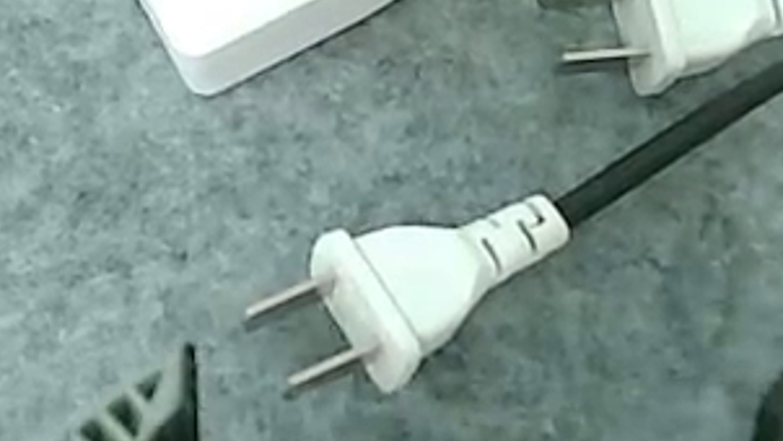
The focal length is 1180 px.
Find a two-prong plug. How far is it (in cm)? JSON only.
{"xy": [400, 286], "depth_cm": 15.4}
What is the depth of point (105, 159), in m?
0.165
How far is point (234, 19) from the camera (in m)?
0.159
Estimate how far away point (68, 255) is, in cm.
16.0
